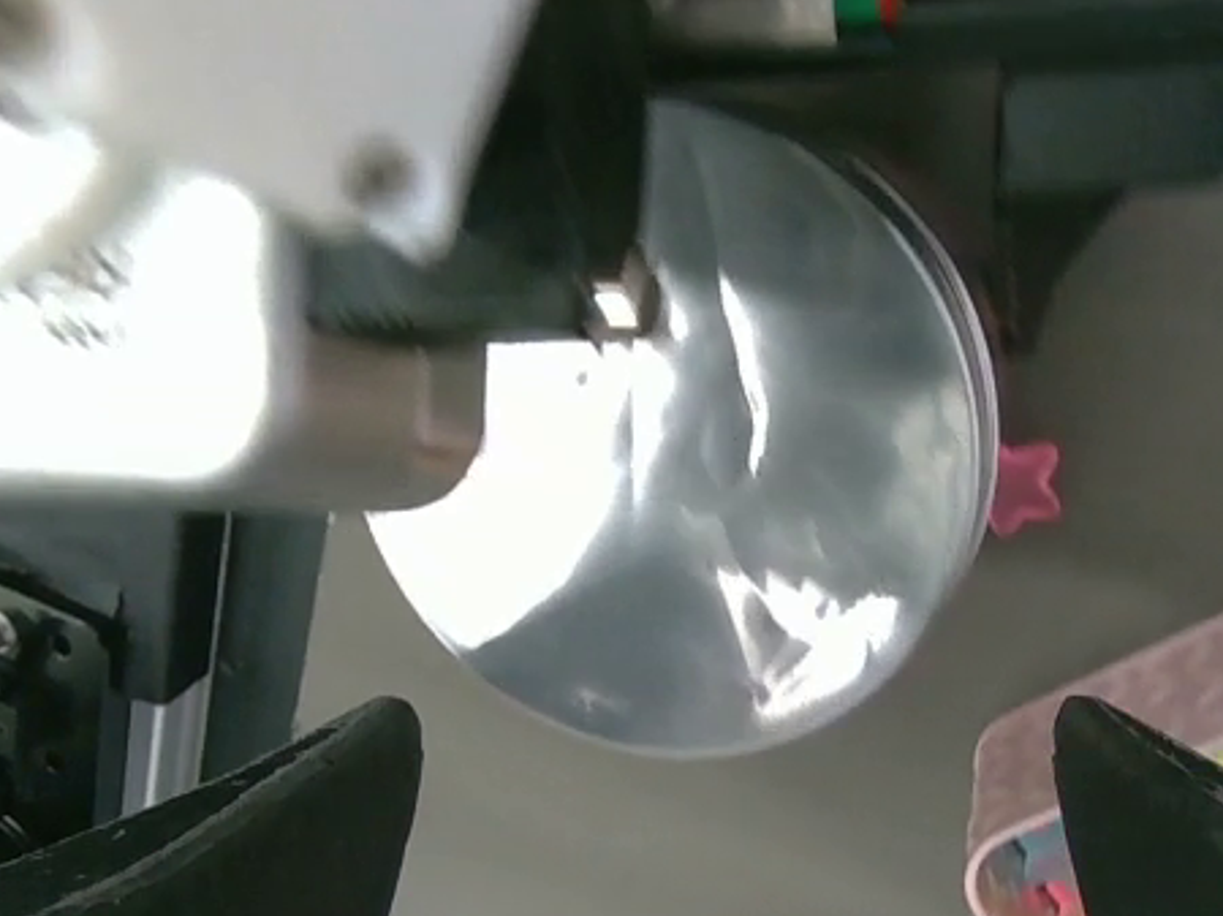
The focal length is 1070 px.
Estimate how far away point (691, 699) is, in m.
0.140
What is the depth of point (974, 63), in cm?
9.1
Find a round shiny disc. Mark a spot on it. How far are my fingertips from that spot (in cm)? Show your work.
Where the fingertips would meet: at (734, 730), depth ≈ 14.9 cm
Round shiny disc: at (710, 528), depth ≈ 13.3 cm
Forward = object depth − fingertip depth = 13.3 − 14.9 = -1.6 cm
Right of the fingertips ≈ -0.3 cm
Down from the fingertips ≈ -2.7 cm
Straight-line distance = √(forward² + right² + down²) = √((-1.6)² + (-0.3)² + (-2.7)²) = 3.2 cm
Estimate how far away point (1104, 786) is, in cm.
13.1
